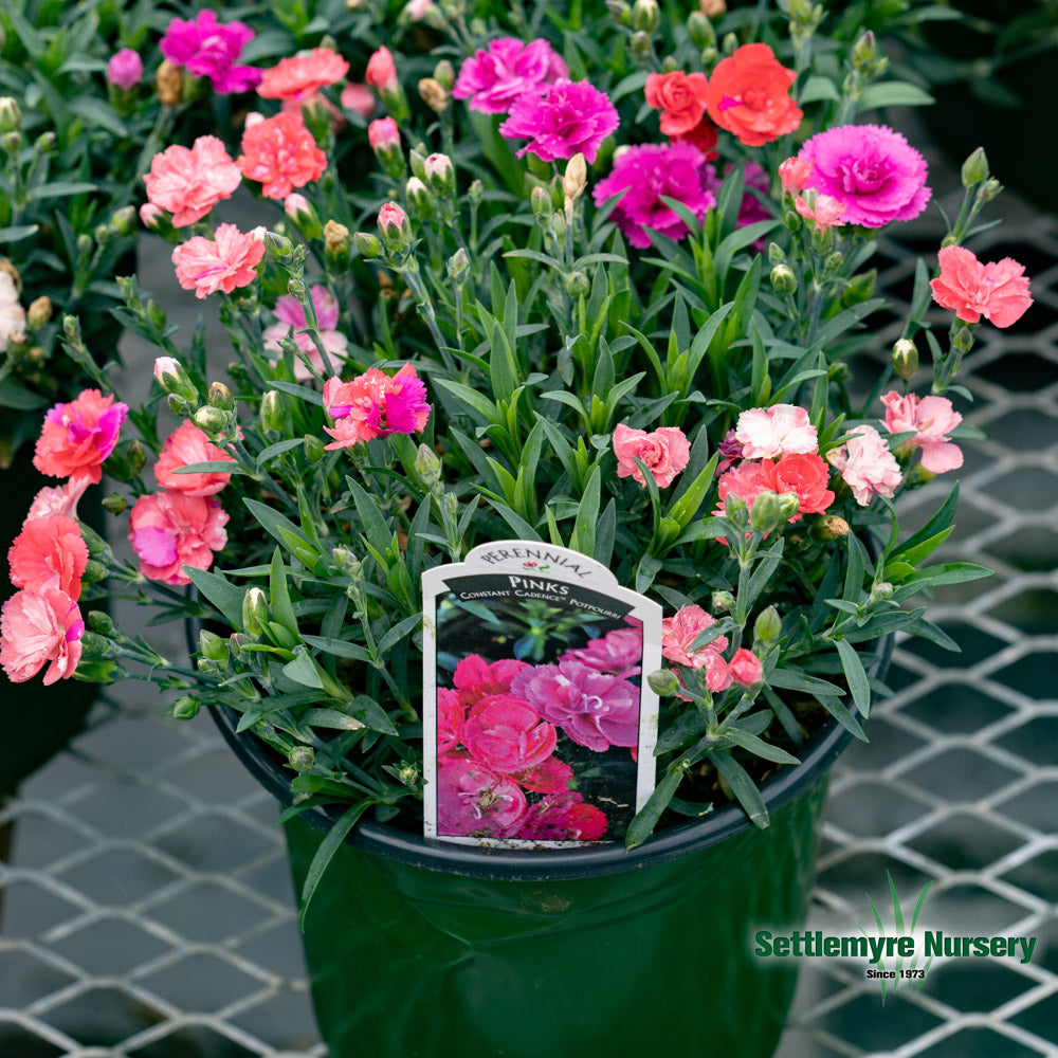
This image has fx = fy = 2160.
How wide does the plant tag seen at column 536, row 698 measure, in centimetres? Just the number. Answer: 6.2
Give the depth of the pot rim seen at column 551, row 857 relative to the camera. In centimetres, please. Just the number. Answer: 58.9
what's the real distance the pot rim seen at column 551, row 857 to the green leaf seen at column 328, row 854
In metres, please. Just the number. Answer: 0.061
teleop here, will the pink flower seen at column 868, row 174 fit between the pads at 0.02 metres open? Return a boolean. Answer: false
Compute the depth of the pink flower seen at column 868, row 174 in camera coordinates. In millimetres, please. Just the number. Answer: 623
